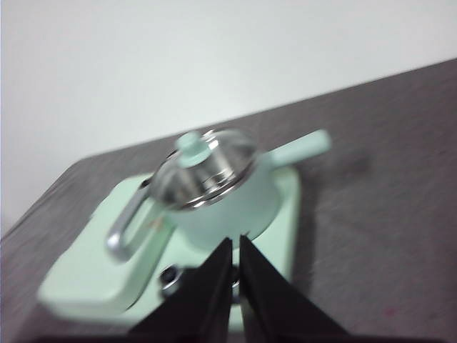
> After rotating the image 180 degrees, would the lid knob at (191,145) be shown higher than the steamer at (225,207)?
no
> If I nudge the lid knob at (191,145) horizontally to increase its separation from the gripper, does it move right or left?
left
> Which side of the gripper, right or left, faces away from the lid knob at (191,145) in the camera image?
right
